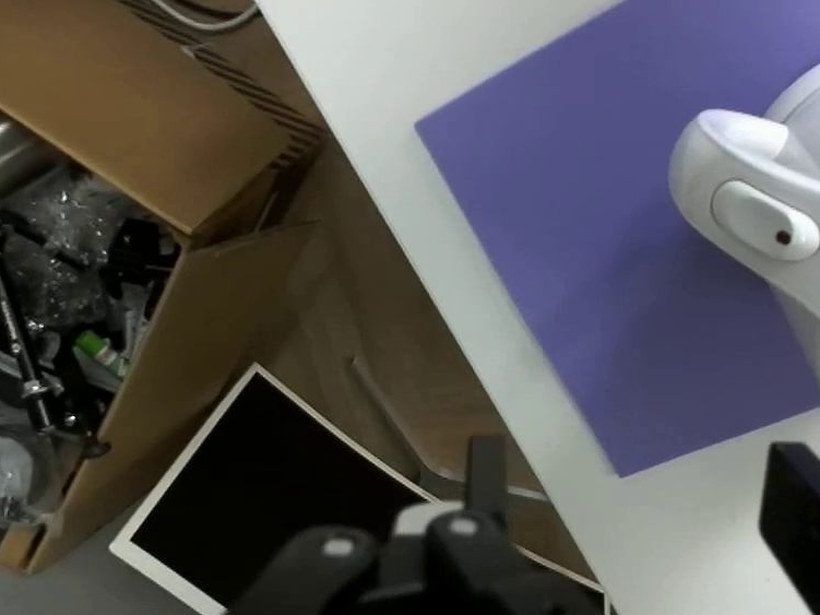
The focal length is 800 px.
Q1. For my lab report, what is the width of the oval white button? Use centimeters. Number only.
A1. 1.7

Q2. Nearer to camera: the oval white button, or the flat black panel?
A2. oval white button

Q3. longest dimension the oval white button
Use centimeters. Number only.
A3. 3.9

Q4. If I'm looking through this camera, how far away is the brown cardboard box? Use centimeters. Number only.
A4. 98.7

